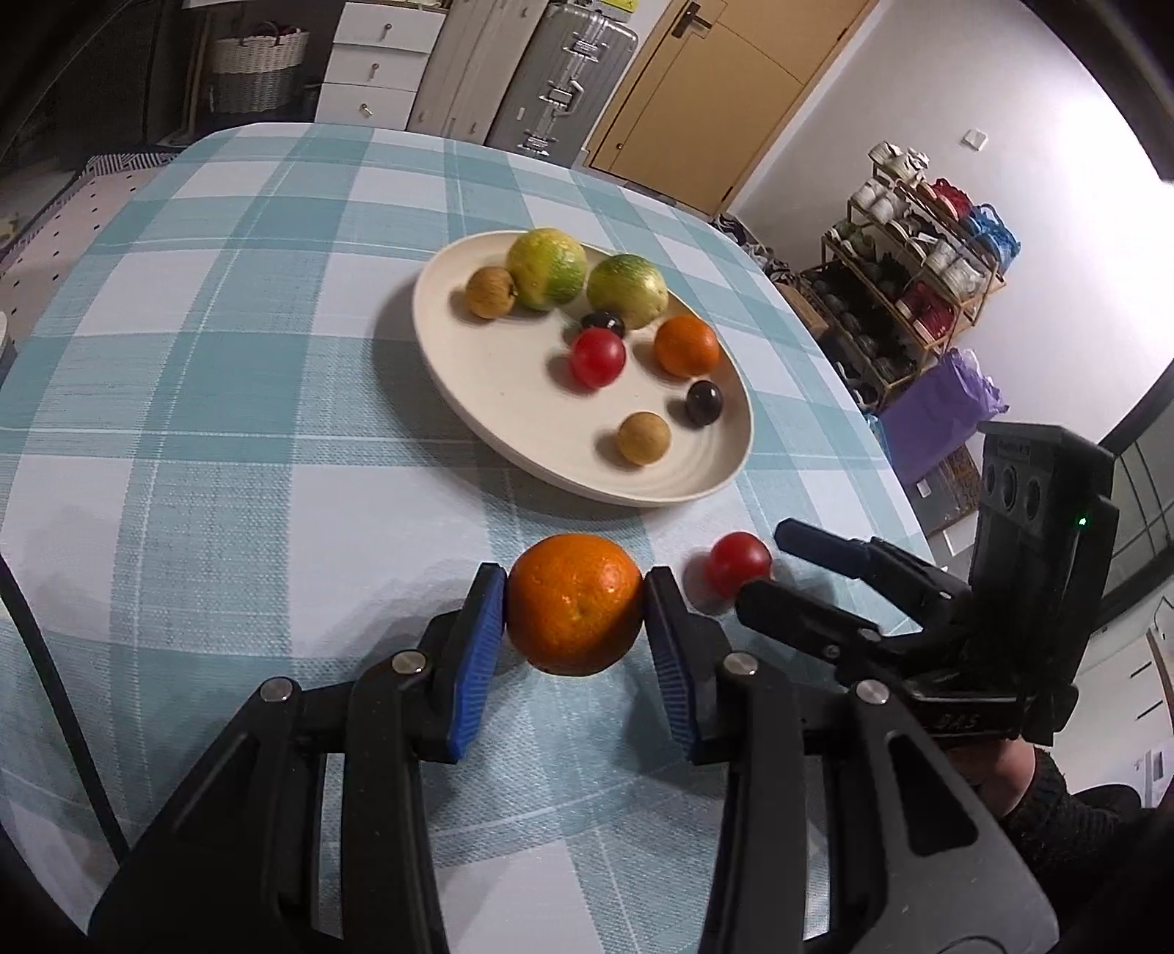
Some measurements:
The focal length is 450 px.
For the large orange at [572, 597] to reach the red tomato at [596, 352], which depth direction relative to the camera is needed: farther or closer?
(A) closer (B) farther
(B)
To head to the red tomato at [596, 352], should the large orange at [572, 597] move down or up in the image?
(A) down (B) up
(B)
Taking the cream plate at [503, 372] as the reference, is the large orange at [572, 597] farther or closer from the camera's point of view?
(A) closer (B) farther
(A)
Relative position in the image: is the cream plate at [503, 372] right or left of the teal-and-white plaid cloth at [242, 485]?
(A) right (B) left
(A)
